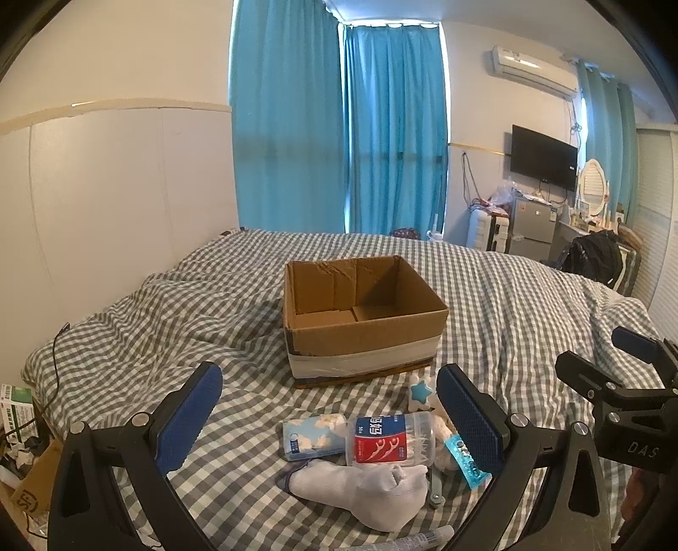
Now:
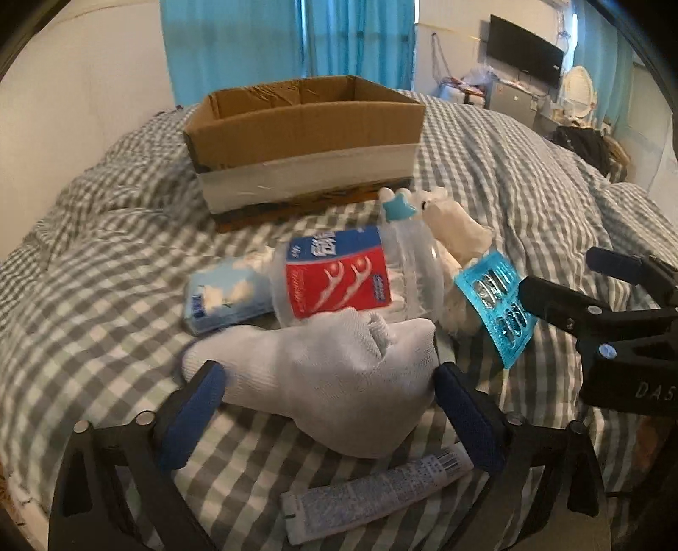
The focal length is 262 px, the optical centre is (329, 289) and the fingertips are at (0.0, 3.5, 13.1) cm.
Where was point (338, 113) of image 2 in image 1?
[389, 325]
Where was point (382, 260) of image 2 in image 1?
[405, 439]
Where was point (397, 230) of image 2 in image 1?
[415, 419]
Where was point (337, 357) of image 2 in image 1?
[377, 485]
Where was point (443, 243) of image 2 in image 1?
[443, 418]
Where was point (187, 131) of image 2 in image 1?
[289, 328]
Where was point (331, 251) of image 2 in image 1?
[379, 432]
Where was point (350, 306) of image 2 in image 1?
[386, 461]
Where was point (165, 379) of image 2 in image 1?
[275, 486]
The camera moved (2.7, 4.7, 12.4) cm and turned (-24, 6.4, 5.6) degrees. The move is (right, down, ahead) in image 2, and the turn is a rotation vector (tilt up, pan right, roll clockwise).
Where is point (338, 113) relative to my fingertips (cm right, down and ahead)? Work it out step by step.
Match in image 1: (389, 325)
Lens distortion: too large to triangulate
Depth: about 16.7 cm
Right of the camera: about 0.7 cm
Down from the camera: about -13.5 cm
From the fingertips = (right, down, depth) - fingertips = (0.7, -13.5, 16.7) - (0.0, 3.5, 13.1) = (0.7, -17.0, 3.6) cm
Between the fingers? no
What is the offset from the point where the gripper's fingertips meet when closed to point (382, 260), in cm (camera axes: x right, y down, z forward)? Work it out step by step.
Match in image 1: (405, 439)
Lens distortion: too large to triangulate
Depth: about 11.6 cm
Right of the camera = (x - centre x) * depth / focal length = (382 - 329) * 11.6 / 262 = 2.3 cm
Down from the camera = (y - centre y) * depth / focal length = (260 - 289) * 11.6 / 262 = -1.3 cm
From the fingertips = (right, down, depth) - fingertips = (2.3, -1.3, 11.6) - (0.0, 3.5, 13.1) = (2.3, -4.8, -1.5) cm
Between the fingers? no
